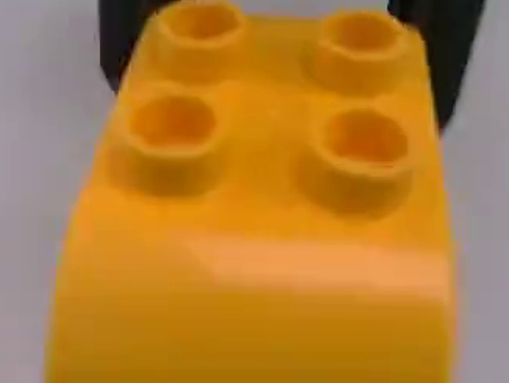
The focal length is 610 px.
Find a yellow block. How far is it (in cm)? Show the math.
Location: (255, 307)
Edge pixels: (66, 242), (452, 274)
Span in the image = √((452 − 66)² + (274 − 242)²) = 387 px
Actual span ≈ 3.1 cm
Depth = focal length × actual span ÷ span in the image = 610 × 3.1 ÷ 387 = 4.9 cm
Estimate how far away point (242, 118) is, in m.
0.058
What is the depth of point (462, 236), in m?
0.143
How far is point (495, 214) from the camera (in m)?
0.148
